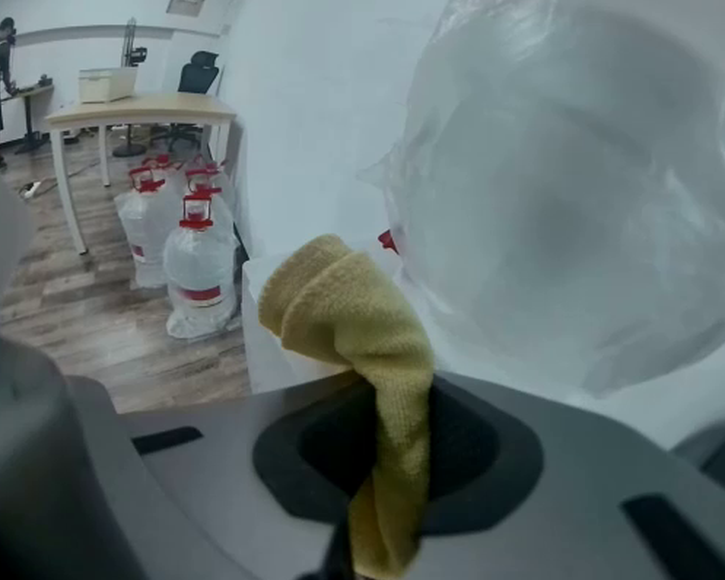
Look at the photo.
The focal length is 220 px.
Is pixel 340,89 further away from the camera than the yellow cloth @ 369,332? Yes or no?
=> yes
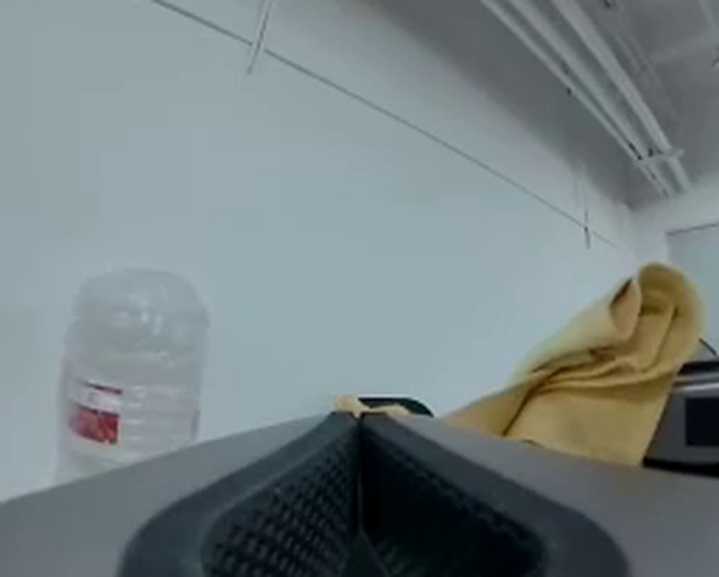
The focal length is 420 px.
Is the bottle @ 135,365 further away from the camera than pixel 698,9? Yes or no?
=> no
